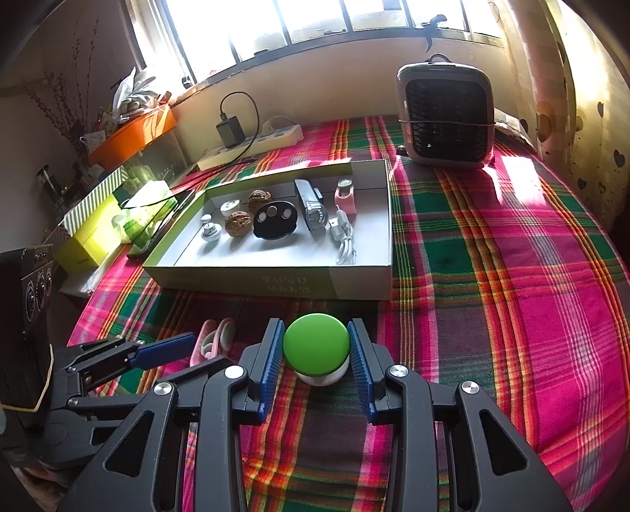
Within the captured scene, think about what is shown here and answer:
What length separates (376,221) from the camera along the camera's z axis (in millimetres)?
217

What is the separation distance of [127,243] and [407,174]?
503 millimetres

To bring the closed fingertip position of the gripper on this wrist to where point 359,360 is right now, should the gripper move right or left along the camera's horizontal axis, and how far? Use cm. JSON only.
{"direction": "right", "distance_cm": 1.7}

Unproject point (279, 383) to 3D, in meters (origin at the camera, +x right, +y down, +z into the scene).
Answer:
(-0.022, 0.076, 0.140)

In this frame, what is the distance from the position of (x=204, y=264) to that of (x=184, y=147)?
0.569m

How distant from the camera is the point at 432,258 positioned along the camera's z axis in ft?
0.569

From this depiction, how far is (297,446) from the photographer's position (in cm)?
10.9

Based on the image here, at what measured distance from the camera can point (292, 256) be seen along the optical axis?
8.48 inches

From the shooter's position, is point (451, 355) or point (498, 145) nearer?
point (451, 355)

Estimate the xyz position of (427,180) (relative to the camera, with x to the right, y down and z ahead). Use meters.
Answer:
(0.132, -0.096, 0.248)

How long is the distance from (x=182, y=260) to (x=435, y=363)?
276 millimetres

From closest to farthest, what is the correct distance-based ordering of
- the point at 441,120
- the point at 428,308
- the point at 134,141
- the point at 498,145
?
the point at 428,308
the point at 441,120
the point at 498,145
the point at 134,141

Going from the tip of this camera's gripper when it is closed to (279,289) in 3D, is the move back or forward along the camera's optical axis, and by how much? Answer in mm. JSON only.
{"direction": "forward", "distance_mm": 46}

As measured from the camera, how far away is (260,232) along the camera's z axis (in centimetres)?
23.5

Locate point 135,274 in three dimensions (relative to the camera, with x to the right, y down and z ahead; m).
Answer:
(-0.261, 0.015, 0.287)

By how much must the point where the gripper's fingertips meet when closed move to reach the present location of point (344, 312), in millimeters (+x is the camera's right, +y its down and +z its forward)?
(20, -3, 36)

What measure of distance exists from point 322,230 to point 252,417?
185mm

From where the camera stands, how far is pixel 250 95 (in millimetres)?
483

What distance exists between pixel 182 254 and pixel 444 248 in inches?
11.17

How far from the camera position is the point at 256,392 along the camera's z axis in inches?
2.83

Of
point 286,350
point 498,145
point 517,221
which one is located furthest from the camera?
point 498,145

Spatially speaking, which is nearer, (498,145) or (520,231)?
(520,231)

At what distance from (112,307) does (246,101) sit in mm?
543

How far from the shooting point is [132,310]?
232mm

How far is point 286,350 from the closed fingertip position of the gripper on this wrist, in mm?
22

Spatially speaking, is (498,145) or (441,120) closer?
(441,120)

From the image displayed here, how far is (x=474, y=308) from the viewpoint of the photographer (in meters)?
0.137
